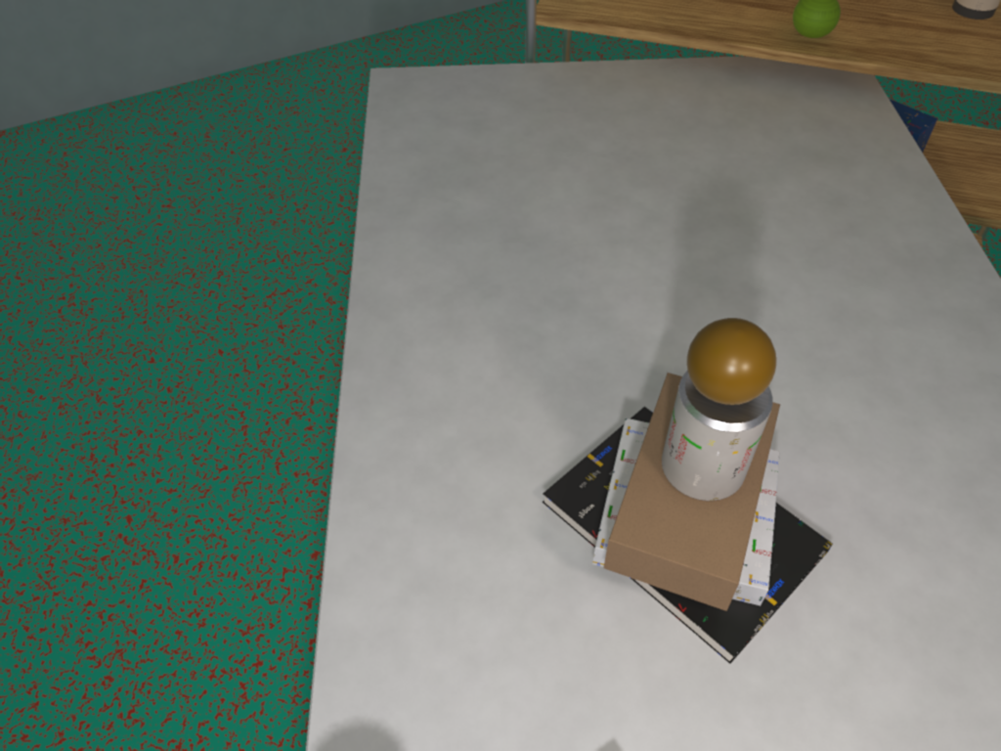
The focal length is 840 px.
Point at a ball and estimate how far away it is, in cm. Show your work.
Location: (731, 361)
Endpoints: (687, 361), (775, 361)
Apparent size = 775 - 687 = 88 px
Real size ≈ 6.3 cm
Depth = focal length · real size / apparent size = 840 · 6.3 / 88 = 60.1 cm
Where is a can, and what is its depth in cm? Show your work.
Location: (712, 442)
Endpoints: (668, 427), (756, 448)
Apparent size = √((756 - 668)² + (448 - 427)²) = 90 px
Real size ≈ 7.1 cm
Depth = focal length · real size / apparent size = 840 · 7.1 / 90 = 66.3 cm
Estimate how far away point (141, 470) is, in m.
1.684
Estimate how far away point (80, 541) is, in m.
1.583
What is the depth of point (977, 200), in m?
1.441
